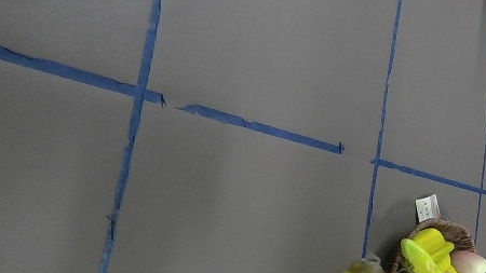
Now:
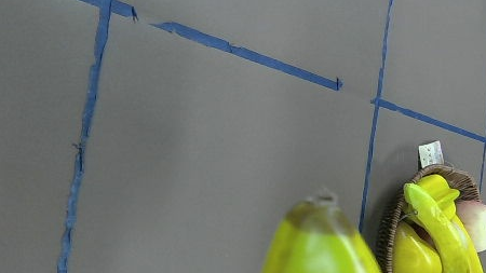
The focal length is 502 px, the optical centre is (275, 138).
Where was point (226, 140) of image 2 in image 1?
[238, 205]
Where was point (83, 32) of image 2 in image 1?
[120, 119]
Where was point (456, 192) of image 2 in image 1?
[450, 245]
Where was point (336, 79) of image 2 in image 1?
[338, 143]
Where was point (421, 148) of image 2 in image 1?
[418, 202]
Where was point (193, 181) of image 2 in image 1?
[209, 244]
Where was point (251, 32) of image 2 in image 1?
[262, 108]
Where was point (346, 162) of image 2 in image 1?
[347, 219]
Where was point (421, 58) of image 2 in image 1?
[418, 119]
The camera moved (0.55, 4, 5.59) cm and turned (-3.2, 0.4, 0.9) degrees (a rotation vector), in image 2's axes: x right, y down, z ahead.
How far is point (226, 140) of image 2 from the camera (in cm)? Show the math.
Match in image 1: (238, 205)
Lens distortion: small
With the camera's turn undone = (238, 205) rotated by (3.2, -0.4, -0.9) degrees = (236, 177)
Parallax in y = 177 - 140 = 37 px
Pixels from centre = 177 - 138 = 39 px
Depth = (focal length × move down - pixels from centre × move ahead) / parallax = (502 × 4 - 39 × 5.59) / 37 = (2008 - 218.01) / 37 = 1789.99 / 37 = 48.4 cm
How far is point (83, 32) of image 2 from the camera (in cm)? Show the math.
Match in image 1: (120, 119)
Lens distortion: small
With the camera's turn undone = (120, 119) rotated by (3.2, -0.4, -0.9) degrees = (115, 93)
Parallax in y = 93 - 32 = 61 px
Pixels from centre = 93 - 138 = -45 px
Depth = (focal length × move down - pixels from centre × move ahead) / parallax = (502 × 4 - (-45) × 5.59) / 61 = (2008 - (-251.55)) / 61 = 2259.55 / 61 = 37.0 cm
